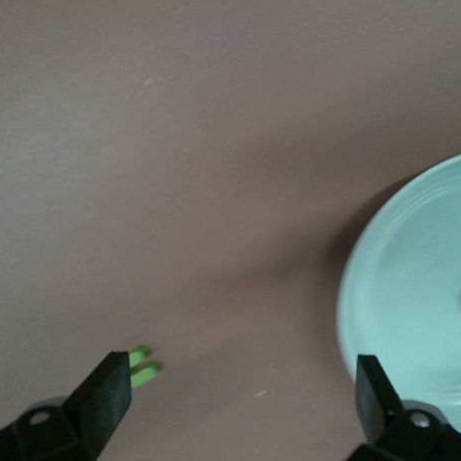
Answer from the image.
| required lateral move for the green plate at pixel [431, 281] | Right. |
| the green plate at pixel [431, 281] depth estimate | 260 millimetres. |
